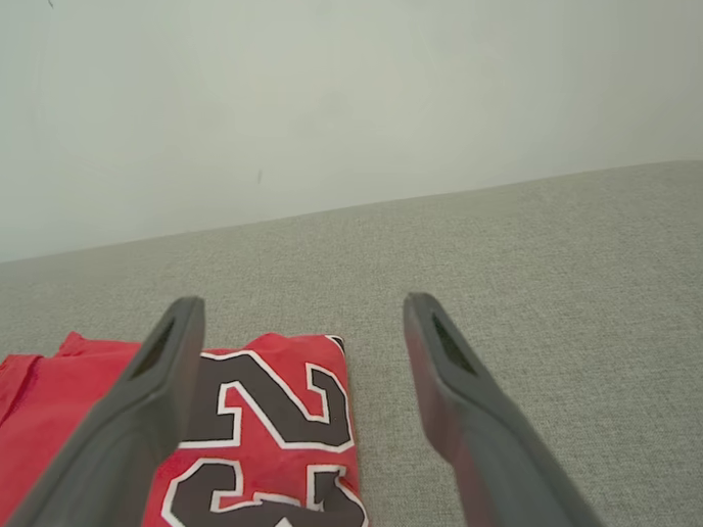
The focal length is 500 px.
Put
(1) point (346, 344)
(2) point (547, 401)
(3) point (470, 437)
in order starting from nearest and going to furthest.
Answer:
(3) point (470, 437) → (2) point (547, 401) → (1) point (346, 344)

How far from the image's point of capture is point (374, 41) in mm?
577

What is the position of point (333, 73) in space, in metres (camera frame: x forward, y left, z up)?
(0.592, 0.021, 0.220)

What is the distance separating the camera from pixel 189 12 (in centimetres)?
56.5

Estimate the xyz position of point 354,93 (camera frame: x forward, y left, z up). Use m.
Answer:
(0.602, -0.002, 0.200)

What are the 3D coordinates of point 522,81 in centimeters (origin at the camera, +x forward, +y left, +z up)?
(59.4, -19.4, 20.8)

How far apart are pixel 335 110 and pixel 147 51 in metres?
0.229

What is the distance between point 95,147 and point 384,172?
372 millimetres

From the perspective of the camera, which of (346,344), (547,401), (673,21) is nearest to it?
(547,401)

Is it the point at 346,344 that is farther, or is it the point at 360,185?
the point at 360,185

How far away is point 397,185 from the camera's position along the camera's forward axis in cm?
64.9

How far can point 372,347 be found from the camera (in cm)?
28.5

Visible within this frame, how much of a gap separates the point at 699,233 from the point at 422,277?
192 mm

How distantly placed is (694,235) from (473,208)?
0.158 m

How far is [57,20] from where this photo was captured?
0.569 metres

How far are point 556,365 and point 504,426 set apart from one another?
0.645ft

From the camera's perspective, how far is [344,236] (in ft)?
1.383

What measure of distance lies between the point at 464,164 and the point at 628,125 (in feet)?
0.630

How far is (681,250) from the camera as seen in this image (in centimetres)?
33.6

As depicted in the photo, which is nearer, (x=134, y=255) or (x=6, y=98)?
(x=134, y=255)

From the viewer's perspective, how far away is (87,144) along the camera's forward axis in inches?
24.83

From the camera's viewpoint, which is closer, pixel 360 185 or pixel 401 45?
pixel 401 45

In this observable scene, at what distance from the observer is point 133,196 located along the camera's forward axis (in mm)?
661
